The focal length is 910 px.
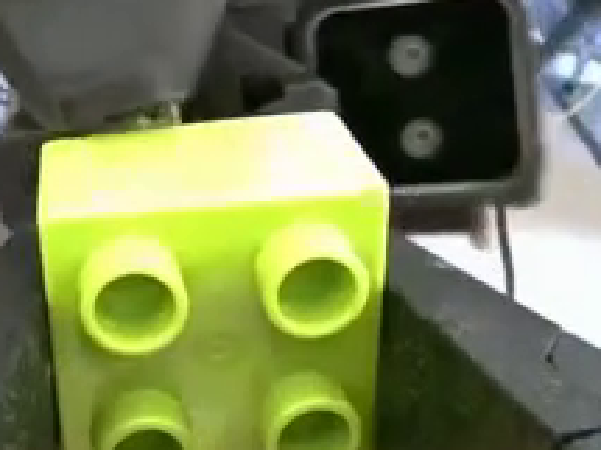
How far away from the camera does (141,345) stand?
0.084m

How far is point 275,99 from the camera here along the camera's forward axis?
178 mm

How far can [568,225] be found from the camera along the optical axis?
3411 mm

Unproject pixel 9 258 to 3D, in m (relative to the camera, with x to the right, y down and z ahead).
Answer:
(-0.029, 0.004, 0.090)

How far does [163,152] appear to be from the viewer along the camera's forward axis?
3.63 inches

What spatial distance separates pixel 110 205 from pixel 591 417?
4.2 cm

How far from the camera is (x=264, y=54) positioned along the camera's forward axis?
0.596 ft

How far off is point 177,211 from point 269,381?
2.0cm

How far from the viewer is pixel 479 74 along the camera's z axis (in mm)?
190

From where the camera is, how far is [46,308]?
0.083 metres

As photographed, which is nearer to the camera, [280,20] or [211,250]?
[211,250]

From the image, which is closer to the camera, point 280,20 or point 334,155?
point 334,155

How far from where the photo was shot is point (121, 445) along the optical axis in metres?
0.091

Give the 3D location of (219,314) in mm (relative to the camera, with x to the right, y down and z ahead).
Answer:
(-8, 8, 88)

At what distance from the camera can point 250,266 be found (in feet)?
0.283

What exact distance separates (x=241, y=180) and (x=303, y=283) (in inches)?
0.45

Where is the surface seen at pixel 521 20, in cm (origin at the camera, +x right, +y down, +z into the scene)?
(4.3, -4.0, 18.6)

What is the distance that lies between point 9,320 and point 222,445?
2.8 cm

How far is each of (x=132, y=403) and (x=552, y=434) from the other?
3.9cm

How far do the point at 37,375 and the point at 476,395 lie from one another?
0.117 ft
